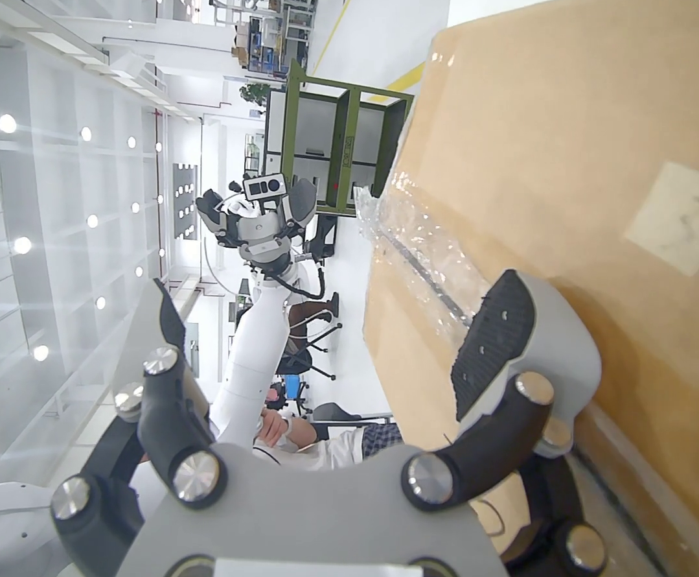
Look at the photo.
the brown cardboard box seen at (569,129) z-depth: 9.2 cm
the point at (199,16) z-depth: 486.9 cm
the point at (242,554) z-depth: 4.9 cm
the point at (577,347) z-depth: 7.4 cm
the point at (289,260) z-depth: 44.9 cm
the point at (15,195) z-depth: 343.4 cm
